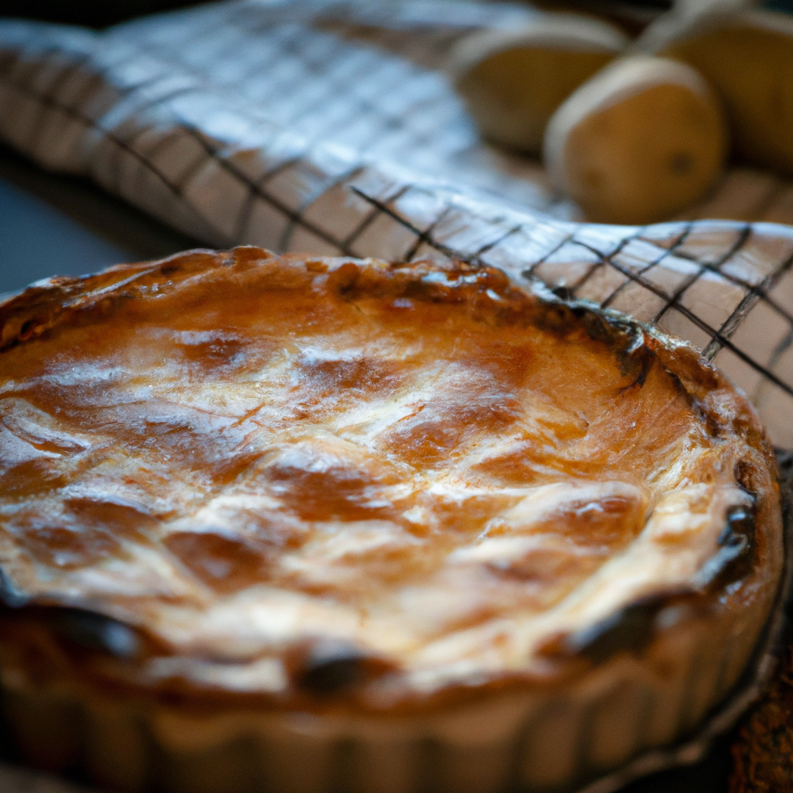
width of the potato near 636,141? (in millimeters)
63 millimeters.

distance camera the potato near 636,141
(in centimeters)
39.7 centimeters.

